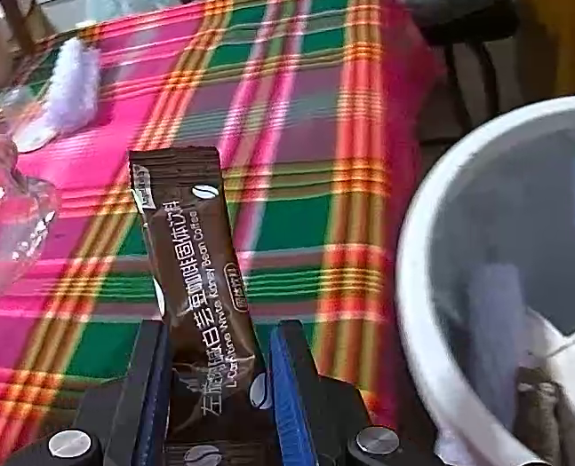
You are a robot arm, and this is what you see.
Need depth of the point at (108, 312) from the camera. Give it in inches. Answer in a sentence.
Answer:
From the viewpoint of this photo, the point at (108, 312) is 9.8 in away.
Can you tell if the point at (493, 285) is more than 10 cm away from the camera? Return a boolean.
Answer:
True
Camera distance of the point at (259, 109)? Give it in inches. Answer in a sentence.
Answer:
Seen from the camera, the point at (259, 109) lies at a depth of 13.6 in.
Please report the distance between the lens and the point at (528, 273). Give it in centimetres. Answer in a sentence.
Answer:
The point at (528, 273) sits 30.8 cm from the camera.
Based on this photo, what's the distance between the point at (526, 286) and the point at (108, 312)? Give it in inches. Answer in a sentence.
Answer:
The point at (526, 286) and the point at (108, 312) sit about 9.4 in from each other.
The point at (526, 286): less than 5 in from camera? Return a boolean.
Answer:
False
